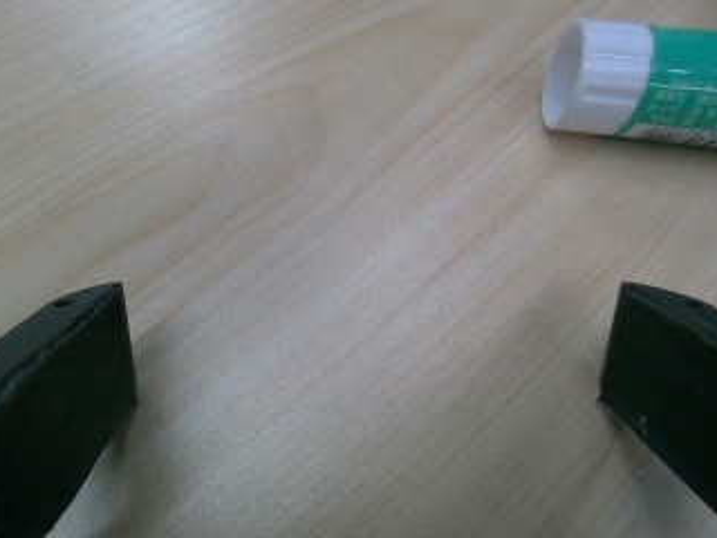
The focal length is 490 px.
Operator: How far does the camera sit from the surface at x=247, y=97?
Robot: 13.3 centimetres
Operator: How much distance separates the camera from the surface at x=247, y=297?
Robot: 10.7 centimetres
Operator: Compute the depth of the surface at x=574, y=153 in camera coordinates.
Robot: 13.2 centimetres
